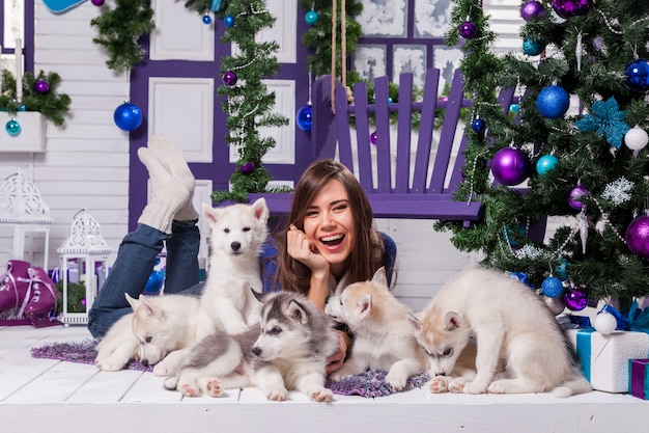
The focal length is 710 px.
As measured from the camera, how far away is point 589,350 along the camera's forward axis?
89.6 inches

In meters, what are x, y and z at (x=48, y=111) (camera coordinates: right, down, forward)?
(-2.40, -0.91, 6.16)

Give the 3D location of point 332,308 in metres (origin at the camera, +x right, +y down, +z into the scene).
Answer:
(0.03, 0.31, 2.36)

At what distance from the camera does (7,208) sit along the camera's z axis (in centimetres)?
536

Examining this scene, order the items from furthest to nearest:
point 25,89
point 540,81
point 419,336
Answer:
1. point 25,89
2. point 540,81
3. point 419,336

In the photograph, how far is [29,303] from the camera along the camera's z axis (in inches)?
182

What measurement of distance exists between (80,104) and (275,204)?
9.81 feet

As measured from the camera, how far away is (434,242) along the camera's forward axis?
6.34m

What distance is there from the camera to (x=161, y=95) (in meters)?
6.30

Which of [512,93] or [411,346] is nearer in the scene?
[411,346]

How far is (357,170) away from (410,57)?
1.21 meters

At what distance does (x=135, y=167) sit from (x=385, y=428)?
4811mm

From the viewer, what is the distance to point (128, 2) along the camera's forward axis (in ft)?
20.0

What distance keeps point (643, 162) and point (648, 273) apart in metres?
0.37

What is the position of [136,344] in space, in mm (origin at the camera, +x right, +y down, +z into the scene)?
(-717, 486, 2697)

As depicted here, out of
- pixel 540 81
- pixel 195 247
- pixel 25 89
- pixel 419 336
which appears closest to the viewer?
pixel 419 336

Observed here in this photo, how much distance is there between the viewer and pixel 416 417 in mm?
2006

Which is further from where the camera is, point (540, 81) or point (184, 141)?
point (184, 141)

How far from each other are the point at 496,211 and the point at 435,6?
3558 millimetres

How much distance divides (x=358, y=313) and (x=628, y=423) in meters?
0.86

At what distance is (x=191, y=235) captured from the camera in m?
3.58

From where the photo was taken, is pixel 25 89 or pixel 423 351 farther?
pixel 25 89

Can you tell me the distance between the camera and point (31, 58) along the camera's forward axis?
20.7ft
